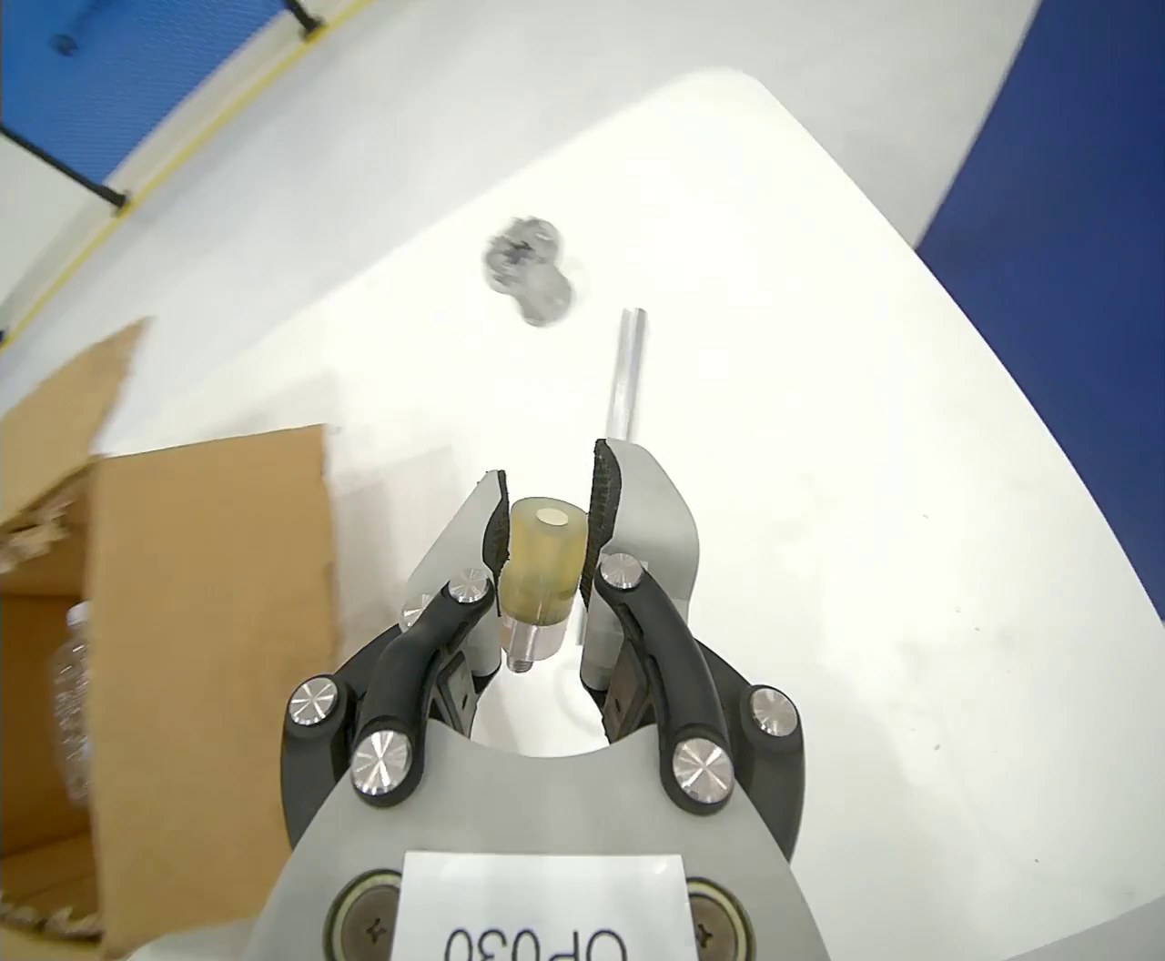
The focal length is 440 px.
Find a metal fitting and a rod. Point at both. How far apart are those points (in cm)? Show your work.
Metal fitting: at (530, 268), depth ~ 28.9 cm
Rod: at (627, 373), depth ~ 28.8 cm
Gap in the image plane ~ 9.5 cm
Depth gap = 28.9 - 28.8 = 0.1 cm
Straight-line distance = sqrt(gap in the image plane**2 + depth gap**2) = sqrt(9.5**2 + 0.1**2) = 9.5 cm
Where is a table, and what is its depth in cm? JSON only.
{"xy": [818, 455], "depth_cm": 25.0}
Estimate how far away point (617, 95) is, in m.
1.20
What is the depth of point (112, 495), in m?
0.24
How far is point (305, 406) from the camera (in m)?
0.41
